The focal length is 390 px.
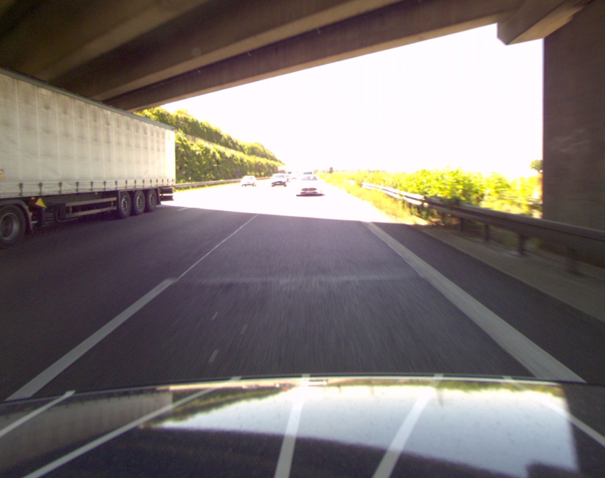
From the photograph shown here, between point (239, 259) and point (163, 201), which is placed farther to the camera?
point (163, 201)

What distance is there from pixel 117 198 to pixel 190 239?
5295mm

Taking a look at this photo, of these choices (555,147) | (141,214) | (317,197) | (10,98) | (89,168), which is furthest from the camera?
(317,197)

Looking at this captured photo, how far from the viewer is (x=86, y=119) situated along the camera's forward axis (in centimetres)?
1158

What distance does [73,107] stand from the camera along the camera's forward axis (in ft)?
35.8

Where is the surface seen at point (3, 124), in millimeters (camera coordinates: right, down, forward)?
(-6586, -2539, 8393)

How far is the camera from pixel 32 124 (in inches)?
365

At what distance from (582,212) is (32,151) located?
37.8 feet

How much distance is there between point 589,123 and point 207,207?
1676 cm

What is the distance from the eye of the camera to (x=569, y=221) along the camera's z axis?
636 centimetres

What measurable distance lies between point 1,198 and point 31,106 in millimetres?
2408

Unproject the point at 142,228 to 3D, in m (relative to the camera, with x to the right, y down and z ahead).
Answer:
(-5.13, -0.41, 12.71)

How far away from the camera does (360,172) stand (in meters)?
30.9

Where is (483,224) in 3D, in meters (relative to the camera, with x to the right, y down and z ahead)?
(3.50, -0.32, 7.63)

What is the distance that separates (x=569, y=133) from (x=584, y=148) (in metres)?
0.47

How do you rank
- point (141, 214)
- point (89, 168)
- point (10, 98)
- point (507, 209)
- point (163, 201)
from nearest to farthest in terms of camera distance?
point (10, 98) < point (507, 209) < point (89, 168) < point (141, 214) < point (163, 201)

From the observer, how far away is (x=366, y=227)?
11942 millimetres

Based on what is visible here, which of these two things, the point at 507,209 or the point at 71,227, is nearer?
the point at 507,209

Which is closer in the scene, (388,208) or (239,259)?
(239,259)

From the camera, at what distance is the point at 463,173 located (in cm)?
1255

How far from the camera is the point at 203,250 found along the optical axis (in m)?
8.93

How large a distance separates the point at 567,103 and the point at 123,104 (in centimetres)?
1969

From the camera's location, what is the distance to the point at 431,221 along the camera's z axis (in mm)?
10266
